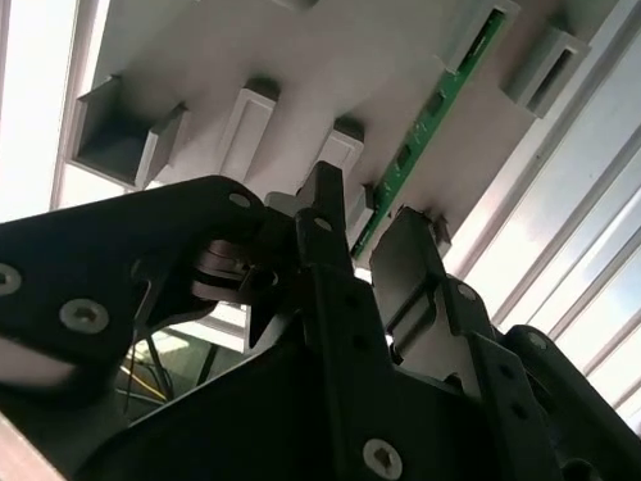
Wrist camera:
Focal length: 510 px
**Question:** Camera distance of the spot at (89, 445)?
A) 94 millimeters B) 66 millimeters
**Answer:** B

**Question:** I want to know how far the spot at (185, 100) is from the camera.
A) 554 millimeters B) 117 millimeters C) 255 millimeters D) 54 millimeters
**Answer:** C

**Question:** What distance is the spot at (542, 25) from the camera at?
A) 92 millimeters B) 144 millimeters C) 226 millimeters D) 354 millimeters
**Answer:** C

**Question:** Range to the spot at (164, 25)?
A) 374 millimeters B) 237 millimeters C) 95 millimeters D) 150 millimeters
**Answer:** B

